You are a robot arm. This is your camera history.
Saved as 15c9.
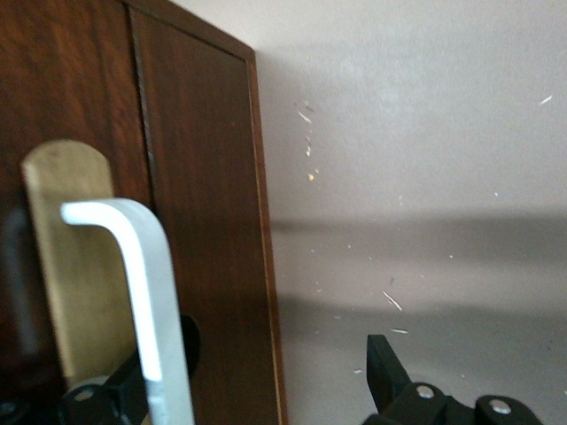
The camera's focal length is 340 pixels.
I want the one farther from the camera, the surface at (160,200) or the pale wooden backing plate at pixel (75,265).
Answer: the surface at (160,200)
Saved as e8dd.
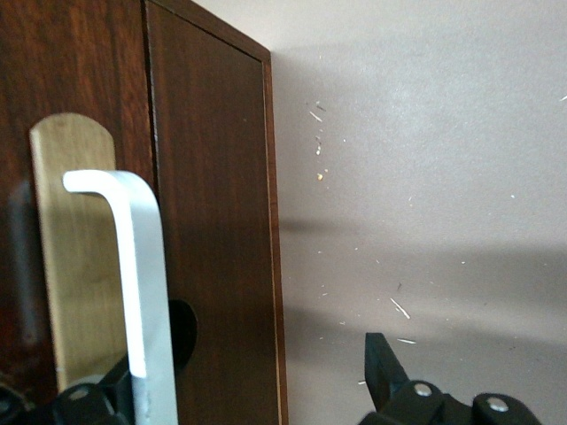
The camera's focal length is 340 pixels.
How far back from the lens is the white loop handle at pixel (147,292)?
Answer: about 4.3 inches
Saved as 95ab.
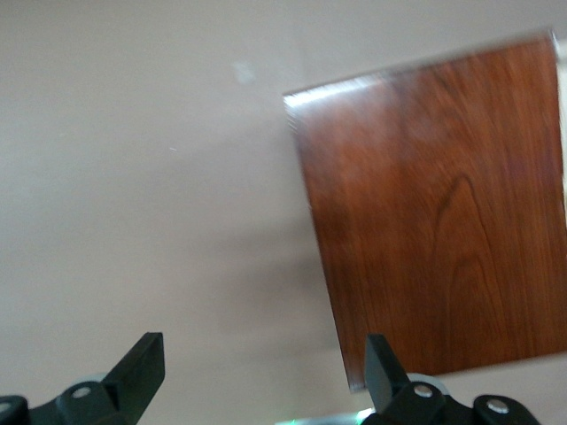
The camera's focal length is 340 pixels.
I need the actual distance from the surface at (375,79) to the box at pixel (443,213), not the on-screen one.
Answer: about 6.0 inches
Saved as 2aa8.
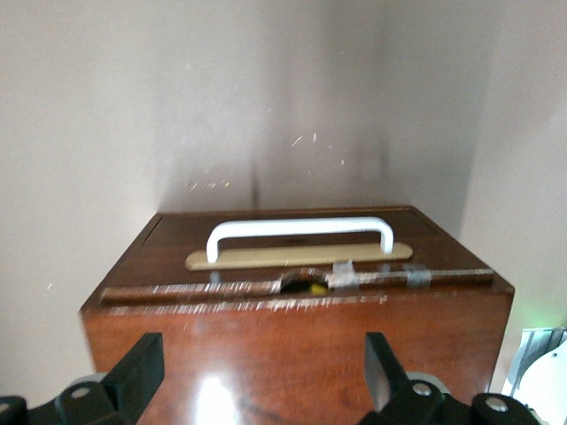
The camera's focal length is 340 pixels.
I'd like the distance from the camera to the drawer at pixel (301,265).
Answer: about 11.5 inches
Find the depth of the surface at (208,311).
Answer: about 10.1 inches
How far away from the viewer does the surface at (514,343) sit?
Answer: about 22.3 inches
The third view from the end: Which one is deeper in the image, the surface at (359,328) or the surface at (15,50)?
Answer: the surface at (359,328)
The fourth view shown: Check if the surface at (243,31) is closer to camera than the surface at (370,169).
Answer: yes
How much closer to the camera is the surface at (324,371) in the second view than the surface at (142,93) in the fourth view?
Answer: 5.2 inches
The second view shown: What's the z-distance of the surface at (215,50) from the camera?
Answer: about 7.6 inches
